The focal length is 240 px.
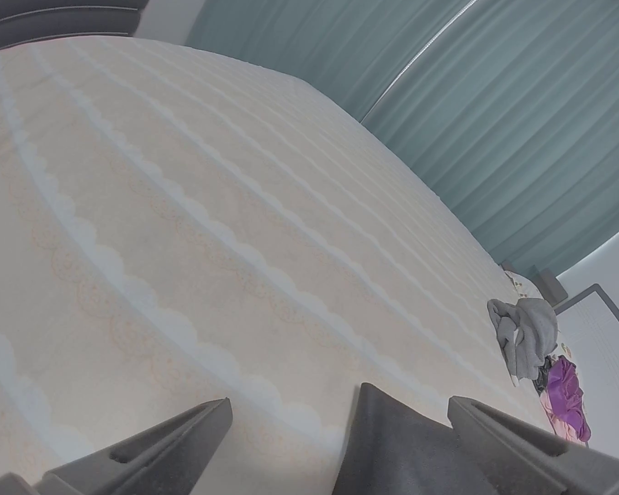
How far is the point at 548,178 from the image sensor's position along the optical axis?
0.967 m

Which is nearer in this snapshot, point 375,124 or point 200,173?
point 200,173

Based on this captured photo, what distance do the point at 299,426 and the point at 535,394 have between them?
0.598 meters

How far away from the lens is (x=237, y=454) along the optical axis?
0.084 meters

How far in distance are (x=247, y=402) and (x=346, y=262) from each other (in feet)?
0.527

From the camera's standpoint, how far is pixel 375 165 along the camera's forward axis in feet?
2.003

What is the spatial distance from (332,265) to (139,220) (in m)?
0.159

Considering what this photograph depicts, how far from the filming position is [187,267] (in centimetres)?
14.2

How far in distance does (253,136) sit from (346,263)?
21.8 cm

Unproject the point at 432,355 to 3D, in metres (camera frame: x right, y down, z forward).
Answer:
(0.128, 0.111, 0.210)

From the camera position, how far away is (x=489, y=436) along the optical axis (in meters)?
0.047

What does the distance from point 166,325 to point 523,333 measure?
55.4cm

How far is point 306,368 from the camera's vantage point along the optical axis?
135 millimetres

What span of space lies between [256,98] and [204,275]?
1.438ft

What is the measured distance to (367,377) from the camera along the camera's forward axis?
15.3cm

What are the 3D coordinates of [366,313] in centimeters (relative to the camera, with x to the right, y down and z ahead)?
(5.0, 5.8, 19.9)

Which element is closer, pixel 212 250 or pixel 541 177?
pixel 212 250

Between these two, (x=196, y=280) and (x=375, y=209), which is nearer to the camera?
(x=196, y=280)

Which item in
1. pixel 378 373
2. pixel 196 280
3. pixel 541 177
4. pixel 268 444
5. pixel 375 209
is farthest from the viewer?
pixel 541 177

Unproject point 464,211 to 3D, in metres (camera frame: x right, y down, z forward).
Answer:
(0.953, -0.259, 1.302)

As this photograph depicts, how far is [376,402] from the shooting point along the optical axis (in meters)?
0.132

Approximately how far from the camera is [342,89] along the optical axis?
130.2 cm

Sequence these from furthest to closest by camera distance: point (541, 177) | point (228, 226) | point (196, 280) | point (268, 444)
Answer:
1. point (541, 177)
2. point (228, 226)
3. point (196, 280)
4. point (268, 444)
